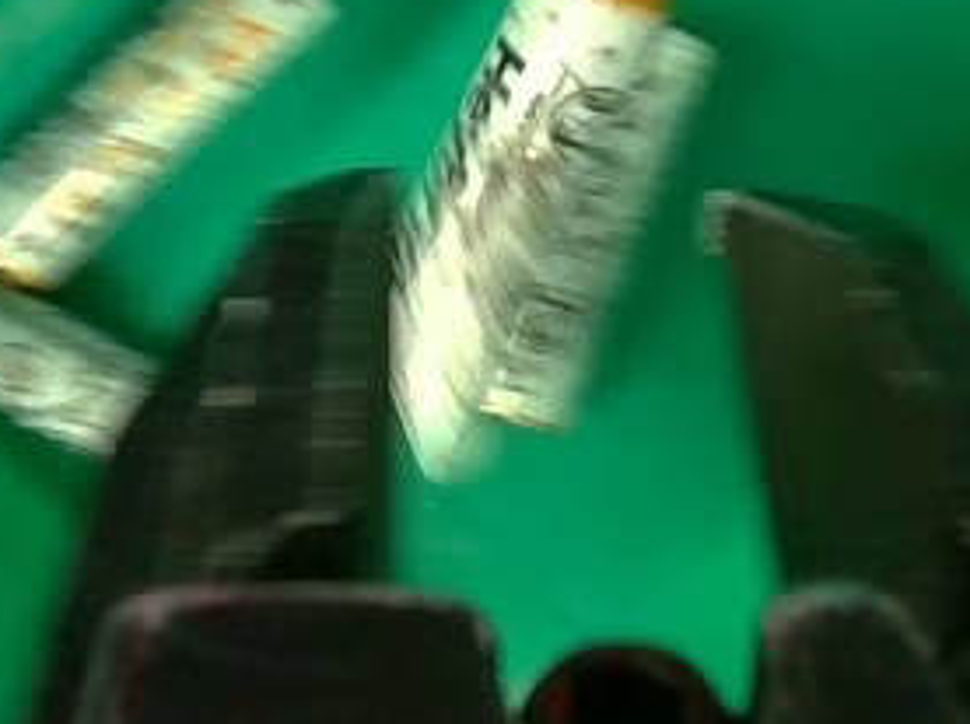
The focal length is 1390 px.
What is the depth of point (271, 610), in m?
0.064
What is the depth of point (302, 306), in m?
0.084
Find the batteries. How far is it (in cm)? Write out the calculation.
Location: (544, 187)
Edges: (420, 181), (628, 264)
Apparent span = √((628 - 420)² + (264 - 181)²) = 224 px
Actual span ≈ 2.6 cm
Distance = focal length · actual span / apparent span = 1390 · 2.6 / 224 = 16.1 cm
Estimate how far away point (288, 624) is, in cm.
6.3
